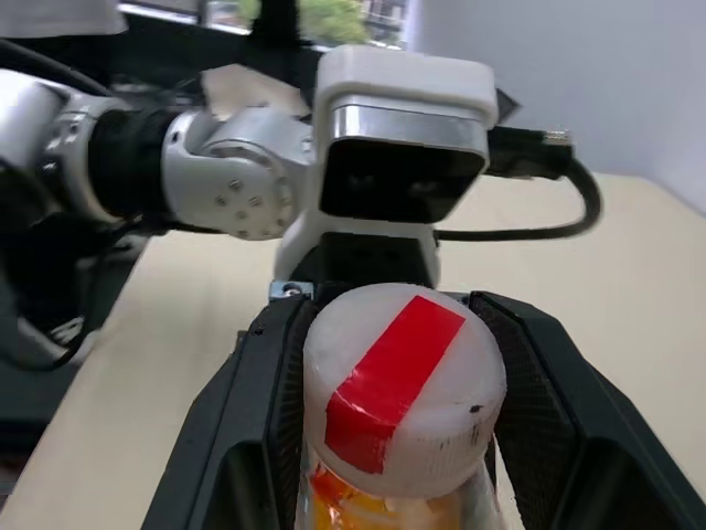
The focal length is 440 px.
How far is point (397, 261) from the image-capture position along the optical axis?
14.3 cm

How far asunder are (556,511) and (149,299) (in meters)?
0.302

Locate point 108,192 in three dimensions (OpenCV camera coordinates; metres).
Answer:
(-0.127, -0.039, 0.227)

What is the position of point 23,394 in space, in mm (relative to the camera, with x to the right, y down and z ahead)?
(-182, 72, 239)

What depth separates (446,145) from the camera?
10.4 centimetres

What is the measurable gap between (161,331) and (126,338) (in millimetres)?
22

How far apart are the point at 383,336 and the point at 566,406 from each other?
3.2 cm

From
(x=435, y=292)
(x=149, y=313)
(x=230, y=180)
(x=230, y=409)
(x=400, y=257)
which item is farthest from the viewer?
(x=149, y=313)

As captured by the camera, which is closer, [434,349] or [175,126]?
[434,349]

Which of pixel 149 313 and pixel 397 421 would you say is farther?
pixel 149 313

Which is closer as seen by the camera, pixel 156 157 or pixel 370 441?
pixel 370 441

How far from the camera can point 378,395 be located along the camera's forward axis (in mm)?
72

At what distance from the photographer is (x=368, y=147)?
0.106 m

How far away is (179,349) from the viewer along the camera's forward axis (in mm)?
280

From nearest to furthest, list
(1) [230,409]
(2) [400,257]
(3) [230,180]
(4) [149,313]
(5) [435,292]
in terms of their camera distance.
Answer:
1. (1) [230,409]
2. (5) [435,292]
3. (2) [400,257]
4. (3) [230,180]
5. (4) [149,313]

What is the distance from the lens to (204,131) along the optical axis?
0.715 feet

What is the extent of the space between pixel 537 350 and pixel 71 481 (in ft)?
0.754

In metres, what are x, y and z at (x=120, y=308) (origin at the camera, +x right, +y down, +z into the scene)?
(-0.157, 0.029, 0.297)

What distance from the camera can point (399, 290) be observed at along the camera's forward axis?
0.093 meters

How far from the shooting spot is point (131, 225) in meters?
0.254

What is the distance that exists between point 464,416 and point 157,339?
0.843 feet

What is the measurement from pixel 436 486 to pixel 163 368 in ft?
0.754

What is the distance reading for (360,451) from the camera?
0.073m
